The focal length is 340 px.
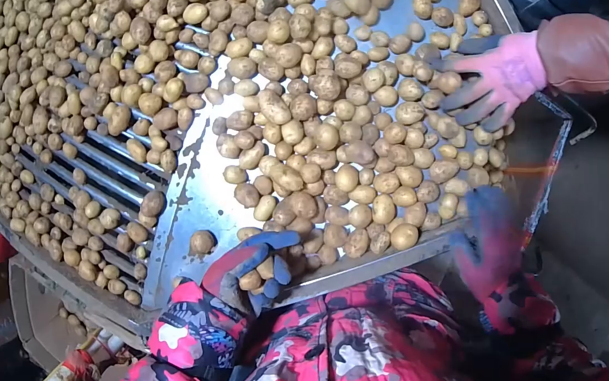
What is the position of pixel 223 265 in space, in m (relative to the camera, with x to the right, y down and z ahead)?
(-0.093, 0.083, 0.367)

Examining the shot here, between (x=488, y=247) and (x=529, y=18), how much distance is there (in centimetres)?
34.8

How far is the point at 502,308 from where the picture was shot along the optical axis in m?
0.337

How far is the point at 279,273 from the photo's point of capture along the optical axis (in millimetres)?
375

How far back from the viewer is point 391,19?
452 millimetres

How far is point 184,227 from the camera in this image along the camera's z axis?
491 millimetres

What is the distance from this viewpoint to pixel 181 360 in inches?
12.28

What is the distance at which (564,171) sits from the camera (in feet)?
3.255

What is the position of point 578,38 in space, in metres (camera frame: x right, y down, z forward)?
(0.306, -0.177, 0.265)

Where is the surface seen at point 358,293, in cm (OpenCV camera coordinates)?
(7.7, 15.6, 49.7)

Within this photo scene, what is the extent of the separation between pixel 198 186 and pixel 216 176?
0.113 ft

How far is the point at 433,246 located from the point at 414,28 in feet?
1.020

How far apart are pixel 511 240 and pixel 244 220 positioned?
14.51 inches

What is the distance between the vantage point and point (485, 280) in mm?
360

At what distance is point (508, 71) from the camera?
0.357 meters

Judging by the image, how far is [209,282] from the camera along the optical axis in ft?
1.194

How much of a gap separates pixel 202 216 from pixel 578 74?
53.6 centimetres

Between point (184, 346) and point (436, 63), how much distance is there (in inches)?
18.59
